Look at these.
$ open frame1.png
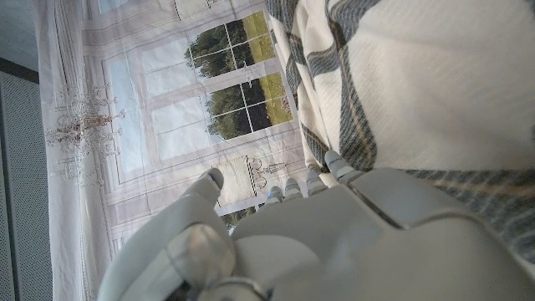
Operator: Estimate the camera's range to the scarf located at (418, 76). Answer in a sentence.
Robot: The scarf located at (418, 76) sits about 120 mm away.
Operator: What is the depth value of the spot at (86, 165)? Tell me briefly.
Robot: Roughly 566 mm.
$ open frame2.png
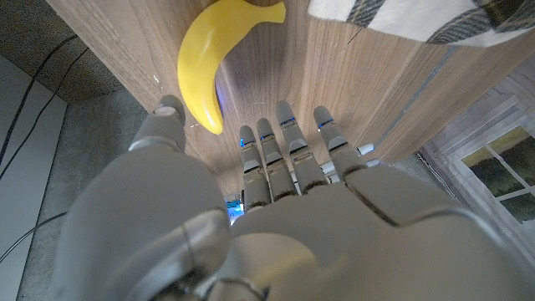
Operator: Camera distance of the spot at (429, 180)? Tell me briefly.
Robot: Looks like 731 mm.
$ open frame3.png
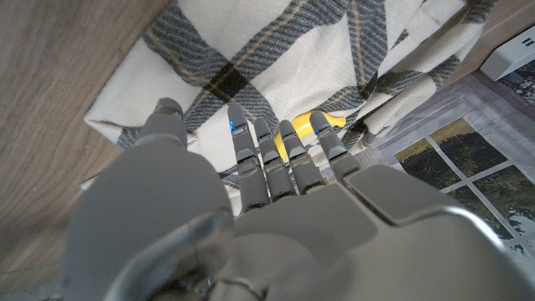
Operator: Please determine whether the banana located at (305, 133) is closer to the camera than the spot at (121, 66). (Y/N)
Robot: N
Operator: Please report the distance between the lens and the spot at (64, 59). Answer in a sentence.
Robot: The camera is 141 mm from the spot at (64, 59).
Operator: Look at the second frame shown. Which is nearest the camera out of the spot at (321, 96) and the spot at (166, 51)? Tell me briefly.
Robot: Looks like the spot at (166, 51).
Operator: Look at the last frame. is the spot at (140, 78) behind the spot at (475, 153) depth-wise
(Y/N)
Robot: N
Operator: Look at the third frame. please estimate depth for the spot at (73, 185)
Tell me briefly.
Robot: Somewhere near 262 mm.
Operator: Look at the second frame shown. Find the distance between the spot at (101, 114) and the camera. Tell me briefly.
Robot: 1082 mm, roughly.
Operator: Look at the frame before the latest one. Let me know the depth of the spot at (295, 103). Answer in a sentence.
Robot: It's roughly 305 mm from the lens.
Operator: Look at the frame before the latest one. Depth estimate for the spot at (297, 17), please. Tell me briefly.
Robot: Roughly 194 mm.
